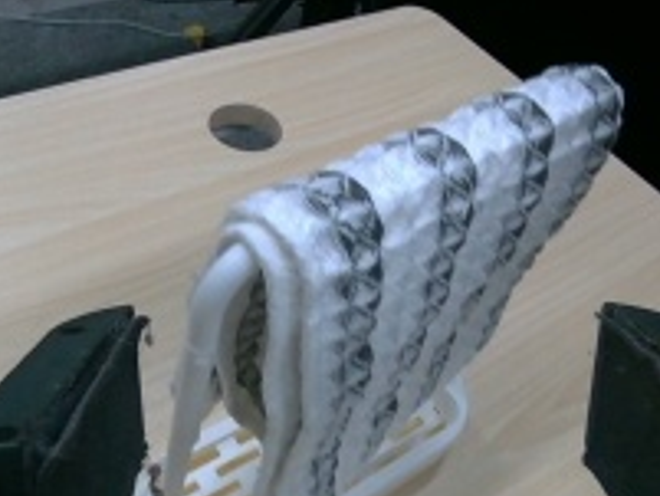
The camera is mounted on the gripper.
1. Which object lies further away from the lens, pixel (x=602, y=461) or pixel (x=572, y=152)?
Pixel (x=572, y=152).
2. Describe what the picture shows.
A white and grey patterned towel hangs over a white rack with a slotted base on a light wooden table, with dark gripper jaws at either side.
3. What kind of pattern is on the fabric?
It has dark grey criss-cross bands running across a white background.
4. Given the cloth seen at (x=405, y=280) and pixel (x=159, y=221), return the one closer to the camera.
The cloth seen at (x=405, y=280).
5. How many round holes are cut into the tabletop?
One hole.
